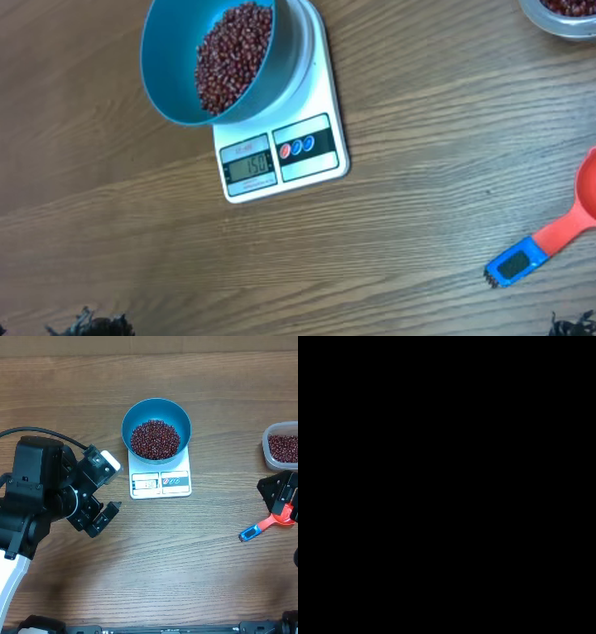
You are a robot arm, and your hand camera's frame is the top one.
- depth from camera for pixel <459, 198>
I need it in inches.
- Somewhere near 14.1 in.
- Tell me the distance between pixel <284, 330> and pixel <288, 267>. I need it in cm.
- Somewhere around 6.5 cm.
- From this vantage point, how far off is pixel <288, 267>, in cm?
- It's about 44.5 cm away.
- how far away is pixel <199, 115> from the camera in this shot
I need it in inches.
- Roughly 17.4 in from the viewpoint.
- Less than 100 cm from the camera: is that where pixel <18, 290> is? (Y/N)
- Y
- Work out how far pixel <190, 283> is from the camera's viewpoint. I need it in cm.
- Maybe 51.7 cm.
